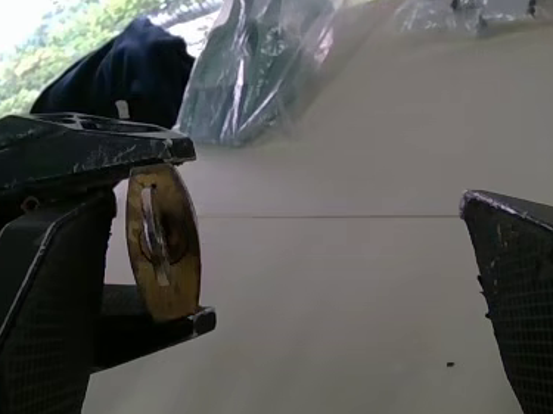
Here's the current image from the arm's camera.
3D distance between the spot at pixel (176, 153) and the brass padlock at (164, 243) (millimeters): 19
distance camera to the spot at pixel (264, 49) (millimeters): 540
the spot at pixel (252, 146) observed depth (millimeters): 545
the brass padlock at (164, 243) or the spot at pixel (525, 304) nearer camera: spot at pixel (525, 304)
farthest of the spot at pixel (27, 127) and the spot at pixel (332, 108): spot at pixel (332, 108)
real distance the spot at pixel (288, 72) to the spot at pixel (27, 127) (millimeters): 449
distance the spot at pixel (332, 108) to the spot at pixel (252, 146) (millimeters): 85
